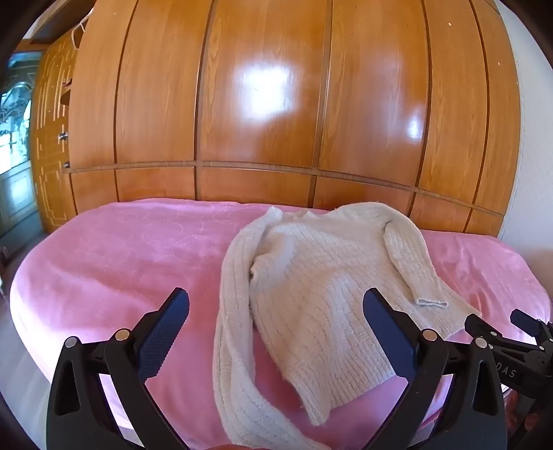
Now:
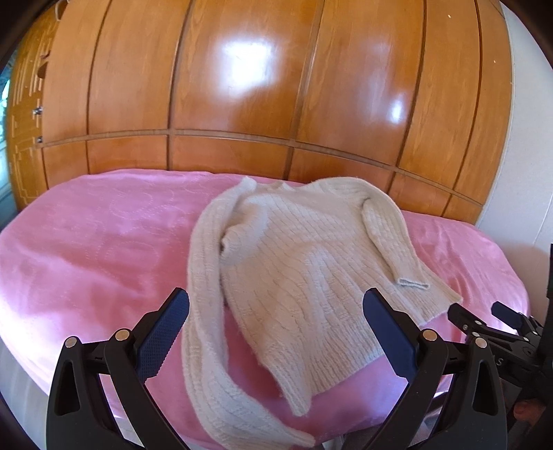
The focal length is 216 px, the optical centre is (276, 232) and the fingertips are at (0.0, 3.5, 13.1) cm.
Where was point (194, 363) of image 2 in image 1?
[224, 377]
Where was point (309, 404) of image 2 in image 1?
[327, 415]
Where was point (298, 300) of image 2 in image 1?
[321, 323]
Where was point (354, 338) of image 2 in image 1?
[372, 357]
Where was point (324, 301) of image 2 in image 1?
[346, 323]
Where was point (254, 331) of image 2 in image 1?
[280, 351]
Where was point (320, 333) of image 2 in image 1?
[340, 352]
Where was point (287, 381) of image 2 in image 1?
[308, 394]
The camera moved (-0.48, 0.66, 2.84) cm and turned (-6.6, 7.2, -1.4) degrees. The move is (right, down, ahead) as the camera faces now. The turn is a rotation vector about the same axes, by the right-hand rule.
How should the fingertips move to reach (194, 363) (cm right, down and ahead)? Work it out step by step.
Match in image 1: (224, 377)
Lens distortion: too large to triangulate
Estimated depth: about 17.7 cm
Right of the camera: about -8.3 cm
Down from the camera: about 13.2 cm
From the fingertips = (right, down, depth) - fingertips = (-8.3, 13.2, 17.7) - (0.0, 3.5, 13.1) = (-8.3, 9.7, 4.6) cm
Would the fingertips close on that exact spot? no
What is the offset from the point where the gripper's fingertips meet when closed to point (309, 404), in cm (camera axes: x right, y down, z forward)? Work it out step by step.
Match in image 1: (327, 415)
Lens distortion: too large to triangulate
Estimated depth: about 15.6 cm
Right of the camera: about 3.1 cm
Down from the camera: about 16.4 cm
From the fingertips = (right, down, depth) - fingertips = (3.1, 16.4, 15.6) - (0.0, 3.5, 13.1) = (3.1, 12.9, 2.5) cm
Would the fingertips close on that exact spot? no
